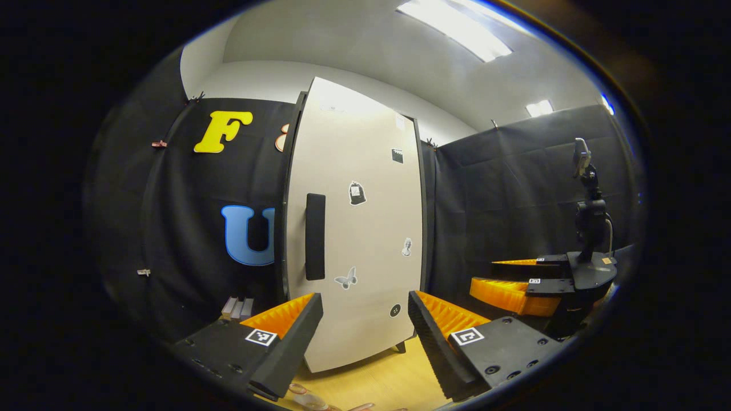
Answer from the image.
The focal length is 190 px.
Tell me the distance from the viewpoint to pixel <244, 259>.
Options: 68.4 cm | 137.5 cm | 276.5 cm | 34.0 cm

68.4 cm

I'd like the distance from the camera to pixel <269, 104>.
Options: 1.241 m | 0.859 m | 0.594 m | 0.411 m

0.859 m

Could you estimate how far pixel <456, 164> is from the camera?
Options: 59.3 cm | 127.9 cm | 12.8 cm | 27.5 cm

127.9 cm

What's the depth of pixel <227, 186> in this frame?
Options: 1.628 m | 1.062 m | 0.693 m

0.693 m

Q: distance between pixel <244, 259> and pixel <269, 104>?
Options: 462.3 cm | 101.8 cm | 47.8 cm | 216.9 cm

101.8 cm

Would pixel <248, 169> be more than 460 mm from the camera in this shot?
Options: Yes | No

Yes

